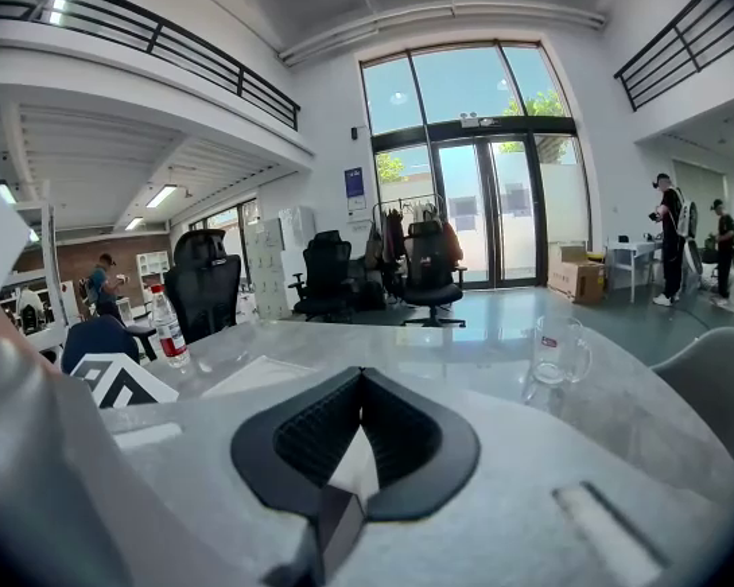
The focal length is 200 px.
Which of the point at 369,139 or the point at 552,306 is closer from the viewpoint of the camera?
the point at 552,306

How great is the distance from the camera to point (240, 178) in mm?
3293

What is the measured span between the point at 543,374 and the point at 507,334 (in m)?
0.18

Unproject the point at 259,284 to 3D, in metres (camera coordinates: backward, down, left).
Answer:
(-3.445, -0.130, 1.952)

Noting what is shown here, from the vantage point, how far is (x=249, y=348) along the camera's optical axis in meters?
0.54

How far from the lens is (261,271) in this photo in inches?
131.71

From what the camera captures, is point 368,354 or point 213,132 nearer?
point 368,354

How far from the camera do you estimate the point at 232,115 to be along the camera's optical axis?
1434 mm

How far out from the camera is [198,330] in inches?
32.06

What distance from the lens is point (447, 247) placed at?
2.05 meters

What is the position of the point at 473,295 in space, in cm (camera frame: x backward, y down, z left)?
(-273.3, 5.1, -151.9)

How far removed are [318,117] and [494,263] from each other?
148.91 inches

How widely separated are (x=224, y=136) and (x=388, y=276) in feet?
8.80

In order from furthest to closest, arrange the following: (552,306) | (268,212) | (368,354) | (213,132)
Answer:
(268,212) > (552,306) > (213,132) > (368,354)

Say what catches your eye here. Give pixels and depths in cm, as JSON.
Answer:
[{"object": "table", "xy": [477, 381], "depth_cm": 32.4}]

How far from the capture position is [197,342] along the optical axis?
1.916ft

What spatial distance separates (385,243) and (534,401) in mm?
2618

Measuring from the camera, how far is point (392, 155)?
9.016 feet
